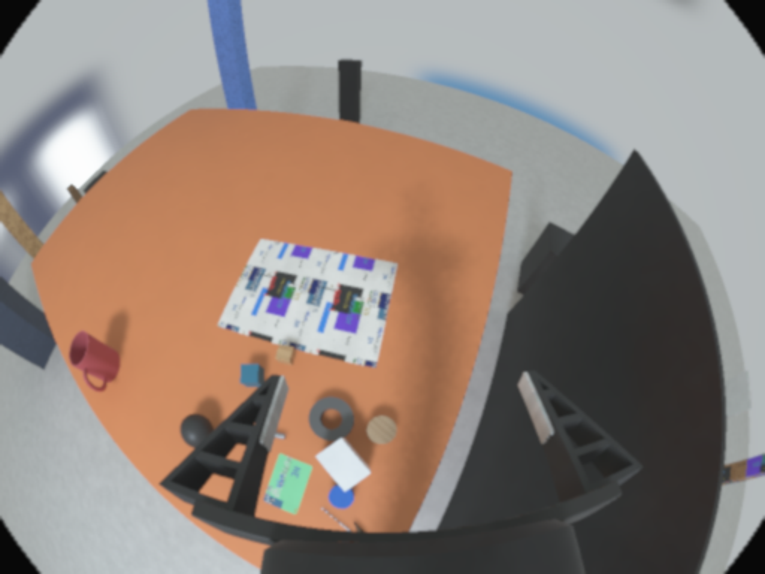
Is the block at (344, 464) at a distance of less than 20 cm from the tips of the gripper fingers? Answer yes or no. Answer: No
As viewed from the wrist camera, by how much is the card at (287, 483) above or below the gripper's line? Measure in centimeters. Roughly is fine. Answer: Down by 32 cm
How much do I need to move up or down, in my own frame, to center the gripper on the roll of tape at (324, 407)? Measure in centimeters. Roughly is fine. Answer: Down by 25 cm
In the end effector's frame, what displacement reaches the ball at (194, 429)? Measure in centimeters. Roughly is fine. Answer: Left by 28 cm, then down by 24 cm, then forward by 8 cm
